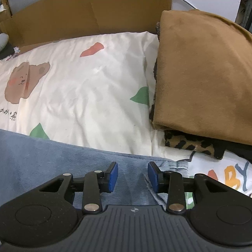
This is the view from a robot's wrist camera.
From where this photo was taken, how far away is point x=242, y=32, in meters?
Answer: 0.212 m
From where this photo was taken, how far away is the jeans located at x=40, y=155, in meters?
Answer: 0.197 m
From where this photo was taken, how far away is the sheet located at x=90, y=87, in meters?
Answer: 0.279 m
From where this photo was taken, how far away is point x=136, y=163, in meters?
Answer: 0.174 m
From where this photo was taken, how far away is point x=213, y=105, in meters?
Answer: 0.153 m
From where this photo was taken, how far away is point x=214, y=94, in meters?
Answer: 0.154 m
